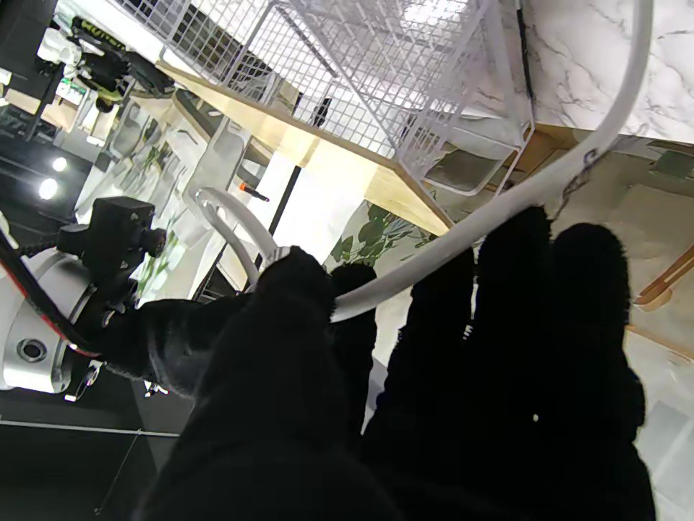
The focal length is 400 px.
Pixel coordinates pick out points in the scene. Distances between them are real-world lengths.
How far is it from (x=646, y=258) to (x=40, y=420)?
3.668 m

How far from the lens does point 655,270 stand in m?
0.534

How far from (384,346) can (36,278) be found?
2.100 feet

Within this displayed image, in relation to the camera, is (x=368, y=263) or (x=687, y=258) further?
(x=368, y=263)

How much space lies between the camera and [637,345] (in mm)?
497

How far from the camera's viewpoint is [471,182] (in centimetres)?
88.4

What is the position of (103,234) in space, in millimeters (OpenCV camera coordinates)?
(-128, -13, 222)

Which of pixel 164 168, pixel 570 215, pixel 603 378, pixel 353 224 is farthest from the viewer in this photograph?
pixel 164 168

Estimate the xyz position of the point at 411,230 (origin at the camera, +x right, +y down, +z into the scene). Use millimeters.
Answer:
(155, -70, 925)

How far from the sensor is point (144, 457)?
3260mm

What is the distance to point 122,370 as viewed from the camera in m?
0.237

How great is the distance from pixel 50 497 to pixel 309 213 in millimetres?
3266

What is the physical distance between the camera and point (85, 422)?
3.054 meters

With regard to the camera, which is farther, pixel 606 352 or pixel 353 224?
pixel 353 224

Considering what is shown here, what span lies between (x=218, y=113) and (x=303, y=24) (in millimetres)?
1587

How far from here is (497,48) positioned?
0.362m

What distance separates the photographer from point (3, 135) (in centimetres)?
503.7

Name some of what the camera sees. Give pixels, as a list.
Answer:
- white cable [507, 206]
